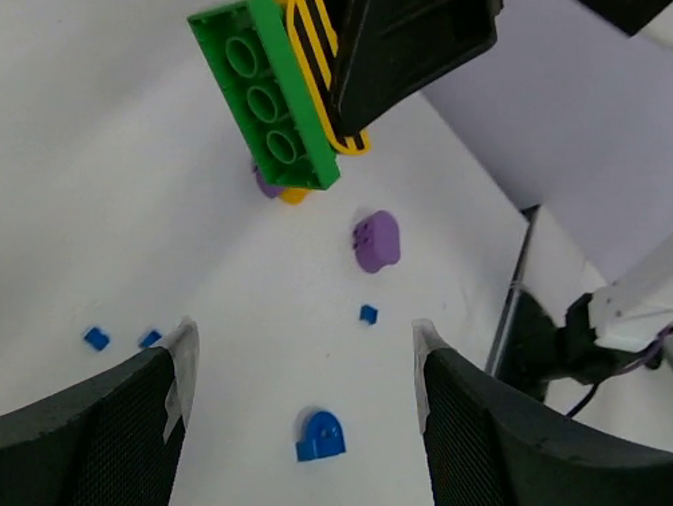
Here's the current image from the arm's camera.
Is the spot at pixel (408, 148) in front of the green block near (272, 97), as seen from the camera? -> no
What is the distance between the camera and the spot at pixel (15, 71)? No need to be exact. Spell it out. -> forty-one centimetres
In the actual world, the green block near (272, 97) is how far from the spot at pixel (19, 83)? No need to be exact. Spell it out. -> thirty-four centimetres
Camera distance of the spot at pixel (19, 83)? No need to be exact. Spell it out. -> forty-one centimetres
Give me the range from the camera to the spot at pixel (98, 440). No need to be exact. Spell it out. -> nine centimetres
